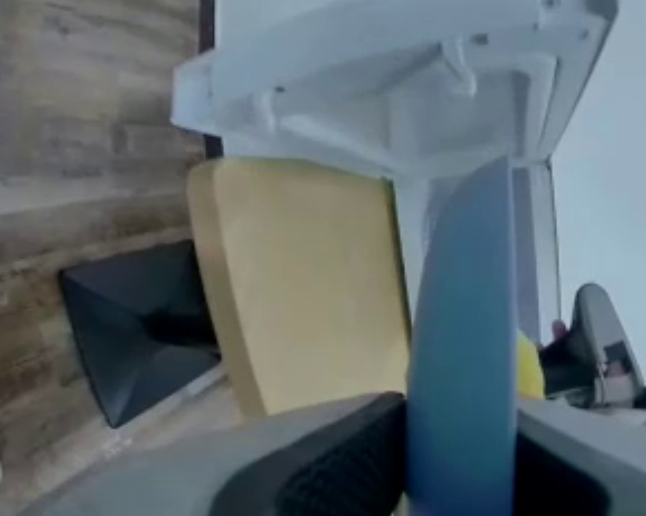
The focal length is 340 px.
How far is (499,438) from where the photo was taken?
0.243 feet

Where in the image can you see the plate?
(461, 336)

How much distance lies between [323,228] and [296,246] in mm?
47

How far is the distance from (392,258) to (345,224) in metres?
0.132

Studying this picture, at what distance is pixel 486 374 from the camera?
81mm

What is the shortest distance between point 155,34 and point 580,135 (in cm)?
118.0

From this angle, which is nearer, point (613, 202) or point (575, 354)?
point (575, 354)

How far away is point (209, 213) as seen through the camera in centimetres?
25.4

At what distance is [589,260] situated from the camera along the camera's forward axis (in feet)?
1.903

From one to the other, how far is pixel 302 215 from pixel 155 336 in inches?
30.30

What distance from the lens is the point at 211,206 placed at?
252 mm

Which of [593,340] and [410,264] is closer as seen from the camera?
[593,340]

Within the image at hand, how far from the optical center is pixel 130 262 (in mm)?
887

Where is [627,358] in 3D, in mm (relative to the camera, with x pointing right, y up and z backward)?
(231, -88, -190)

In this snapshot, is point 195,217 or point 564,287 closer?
point 195,217

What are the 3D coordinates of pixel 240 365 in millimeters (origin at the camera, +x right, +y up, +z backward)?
(-68, -85, -277)

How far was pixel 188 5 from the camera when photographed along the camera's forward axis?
970mm

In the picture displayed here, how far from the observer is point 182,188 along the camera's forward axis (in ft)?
3.370
